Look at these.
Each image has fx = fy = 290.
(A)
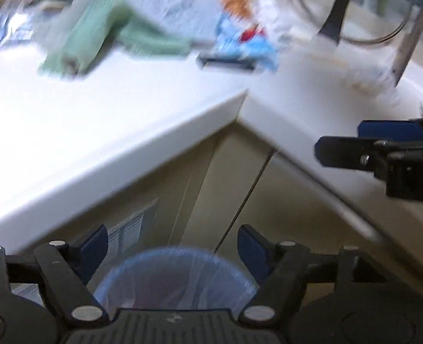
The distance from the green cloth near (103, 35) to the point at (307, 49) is 389 millimetres.
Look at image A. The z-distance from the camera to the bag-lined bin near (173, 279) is 445 millimetres.
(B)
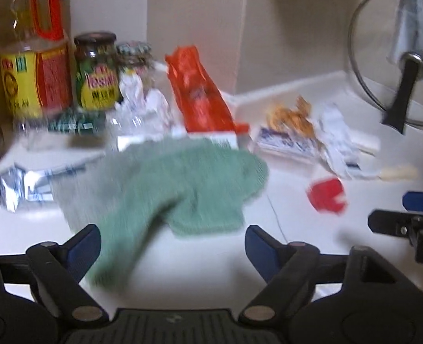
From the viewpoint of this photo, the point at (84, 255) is 115 millimetres away.
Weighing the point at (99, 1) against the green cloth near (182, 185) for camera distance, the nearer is the green cloth near (182, 185).
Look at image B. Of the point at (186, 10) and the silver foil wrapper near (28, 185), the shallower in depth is the silver foil wrapper near (28, 185).
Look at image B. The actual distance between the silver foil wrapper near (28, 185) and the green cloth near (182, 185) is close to 159 millimetres.
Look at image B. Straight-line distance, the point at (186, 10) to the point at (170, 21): 47 millimetres.
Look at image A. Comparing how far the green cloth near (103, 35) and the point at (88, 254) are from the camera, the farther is the green cloth near (103, 35).
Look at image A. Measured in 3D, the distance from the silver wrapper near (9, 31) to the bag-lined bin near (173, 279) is 424 millimetres.
